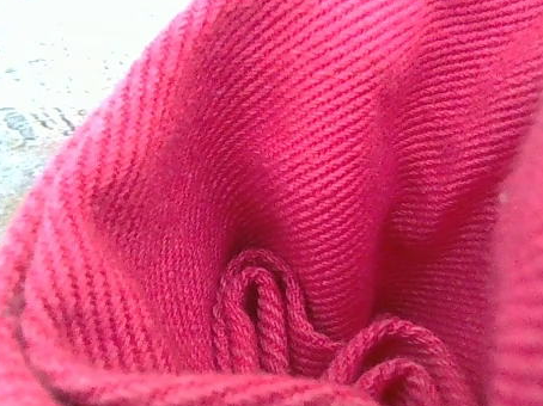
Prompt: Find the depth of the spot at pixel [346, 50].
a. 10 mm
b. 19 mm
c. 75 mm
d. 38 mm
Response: c

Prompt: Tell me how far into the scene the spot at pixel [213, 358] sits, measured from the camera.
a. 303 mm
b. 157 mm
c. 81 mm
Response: c

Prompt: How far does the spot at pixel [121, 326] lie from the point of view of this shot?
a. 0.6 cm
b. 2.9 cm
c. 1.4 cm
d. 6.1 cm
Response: d

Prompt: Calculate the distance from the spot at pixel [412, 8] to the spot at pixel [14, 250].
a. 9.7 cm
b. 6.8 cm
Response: b

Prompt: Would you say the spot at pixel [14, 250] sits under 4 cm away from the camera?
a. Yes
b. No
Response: b

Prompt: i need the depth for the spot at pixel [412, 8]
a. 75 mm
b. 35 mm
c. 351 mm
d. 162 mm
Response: a

